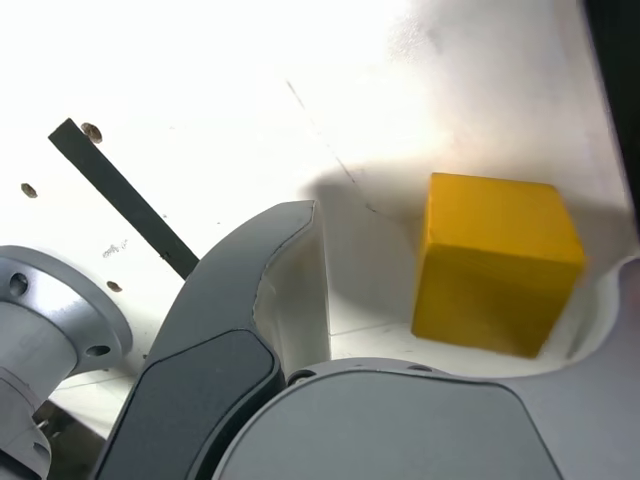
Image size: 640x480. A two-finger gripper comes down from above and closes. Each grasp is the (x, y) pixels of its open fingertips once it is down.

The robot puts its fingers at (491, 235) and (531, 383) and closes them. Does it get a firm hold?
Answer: No

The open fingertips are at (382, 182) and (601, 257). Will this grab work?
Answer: Yes

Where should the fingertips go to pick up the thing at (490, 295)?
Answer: [[371, 180], [581, 300]]

